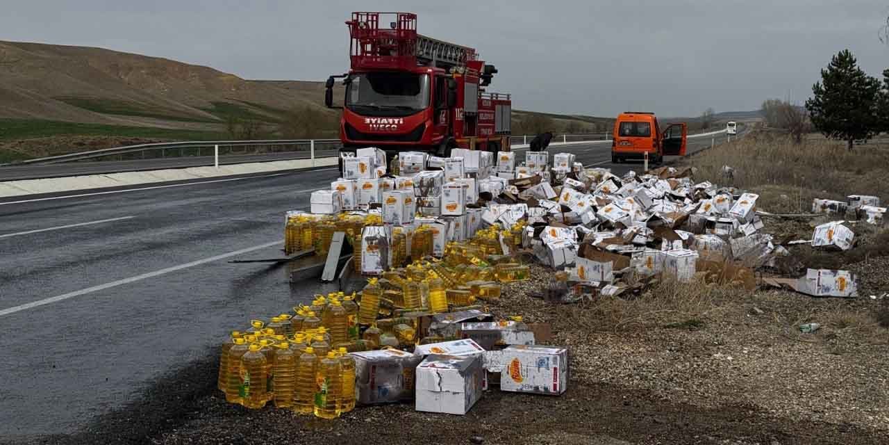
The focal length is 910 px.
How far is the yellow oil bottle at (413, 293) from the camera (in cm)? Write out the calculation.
Edge pixels: (410, 278), (413, 309)
Physical size ≈ 28.6 cm
Size in pixels = sqrt((413 - 410)^2 + (309 - 278)^2) = 31 px
Depth = focal length * physical size / size in pixels = 910 * 28.6 / 31 = 839.5 cm
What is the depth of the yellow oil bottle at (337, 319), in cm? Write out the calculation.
Edge pixels: (338, 300), (337, 344)
Physical size ≈ 34.5 cm
Size in pixels = sqrt((338 - 337)^2 + (344 - 300)^2) = 44 px
Depth = focal length * physical size / size in pixels = 910 * 34.5 / 44 = 713.5 cm
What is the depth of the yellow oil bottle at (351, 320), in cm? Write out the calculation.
Edge pixels: (349, 294), (355, 339)
Physical size ≈ 36.8 cm
Size in pixels = sqrt((355 - 349)^2 + (339 - 294)^2) = 45 px
Depth = focal length * physical size / size in pixels = 910 * 36.8 / 45 = 744.2 cm
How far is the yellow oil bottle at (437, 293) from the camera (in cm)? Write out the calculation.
Edge pixels: (434, 274), (439, 312)
Physical size ≈ 35.6 cm
Size in pixels = sqrt((439 - 434)^2 + (312 - 274)^2) = 38 px
Depth = focal length * physical size / size in pixels = 910 * 35.6 / 38 = 852.5 cm
